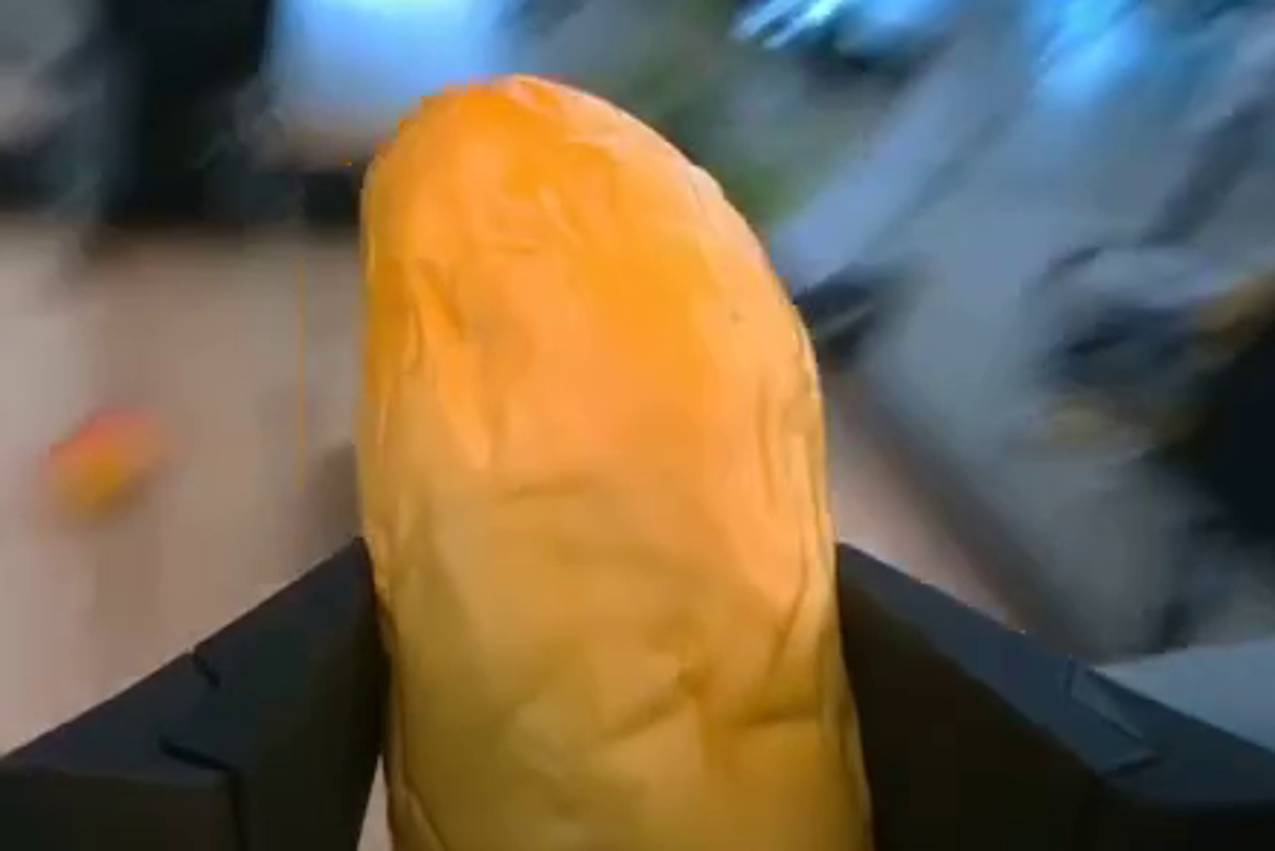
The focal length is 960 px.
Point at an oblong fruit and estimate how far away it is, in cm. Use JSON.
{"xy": [596, 495], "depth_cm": 8.9}
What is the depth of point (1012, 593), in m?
0.47
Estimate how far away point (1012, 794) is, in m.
0.07
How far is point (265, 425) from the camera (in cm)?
43.6
